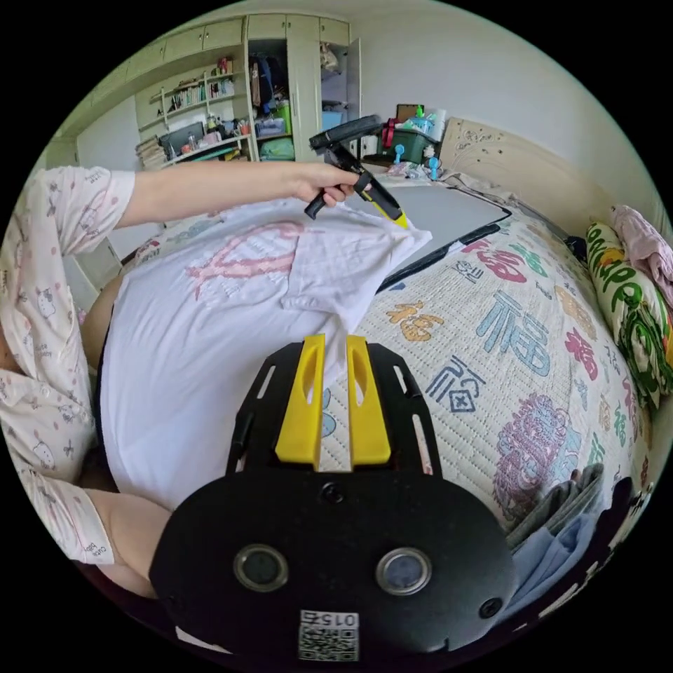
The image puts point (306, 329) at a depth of 32.6 cm.
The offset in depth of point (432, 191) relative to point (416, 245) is 52.5 cm.
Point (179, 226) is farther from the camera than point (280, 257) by 38.5 cm.
